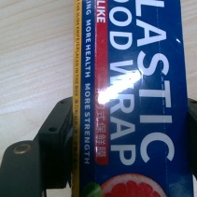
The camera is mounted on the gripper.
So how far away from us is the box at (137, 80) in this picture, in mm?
Looks like 85 millimeters.
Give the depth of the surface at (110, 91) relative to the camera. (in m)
It's roughly 0.082 meters from the lens.
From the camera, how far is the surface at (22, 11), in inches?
8.5 inches.
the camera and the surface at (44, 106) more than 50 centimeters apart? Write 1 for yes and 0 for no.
0
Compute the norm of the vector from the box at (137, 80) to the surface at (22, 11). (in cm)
It comes to 18.3 centimeters.
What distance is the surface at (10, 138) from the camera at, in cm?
It's roughly 20.5 centimeters from the lens.
